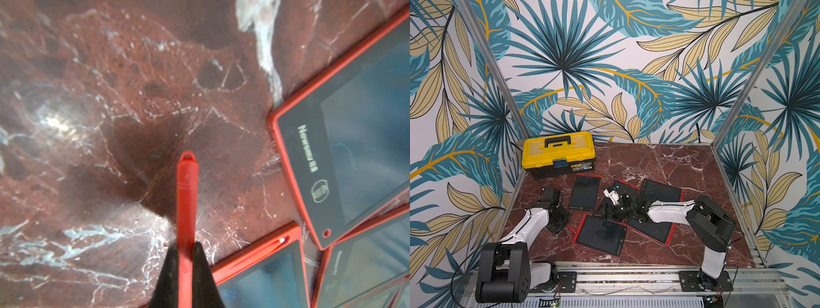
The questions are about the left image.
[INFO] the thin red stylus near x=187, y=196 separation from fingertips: 35 millimetres
